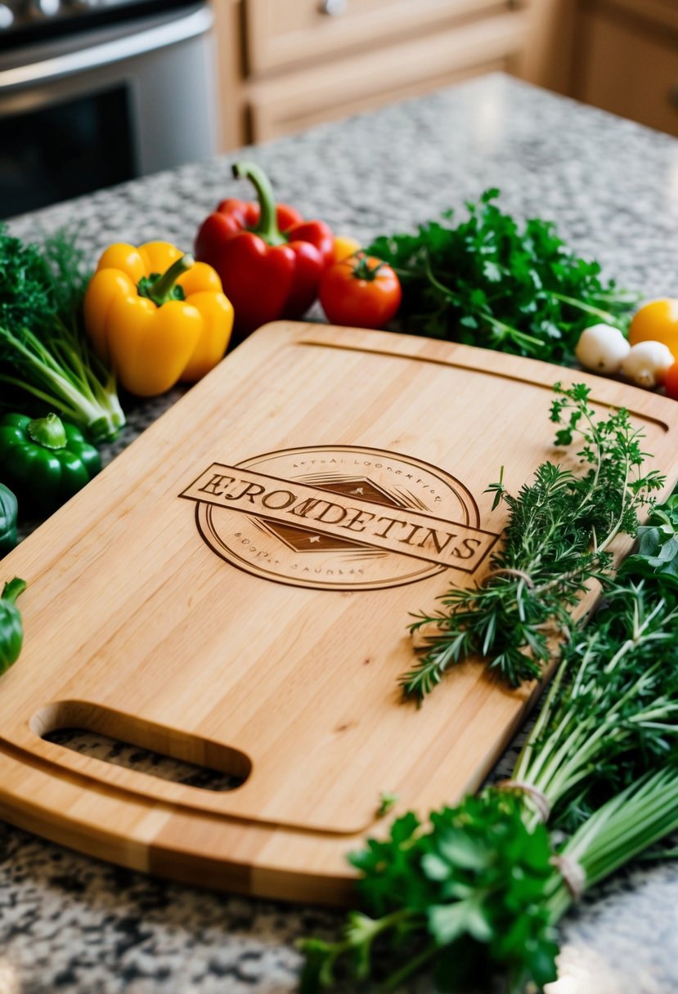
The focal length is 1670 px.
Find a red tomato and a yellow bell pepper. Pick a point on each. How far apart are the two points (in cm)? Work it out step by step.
Red tomato: at (360, 293), depth ~ 106.3 cm
Yellow bell pepper: at (156, 315), depth ~ 100.3 cm
Difference in the image plane ~ 12.5 cm
Depth difference = 106.3 - 100.3 = 6.0 cm
Distance = sqrt(difference in the image plane**2 + depth difference**2) = sqrt(12.5**2 + 6.0**2) = 13.9 cm
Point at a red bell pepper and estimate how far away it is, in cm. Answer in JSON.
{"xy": [264, 253], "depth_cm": 106.9}
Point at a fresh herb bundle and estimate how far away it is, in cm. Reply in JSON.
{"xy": [541, 551], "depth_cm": 83.9}
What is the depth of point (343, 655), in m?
0.823
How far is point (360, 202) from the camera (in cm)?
127.4
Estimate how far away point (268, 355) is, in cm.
103.1
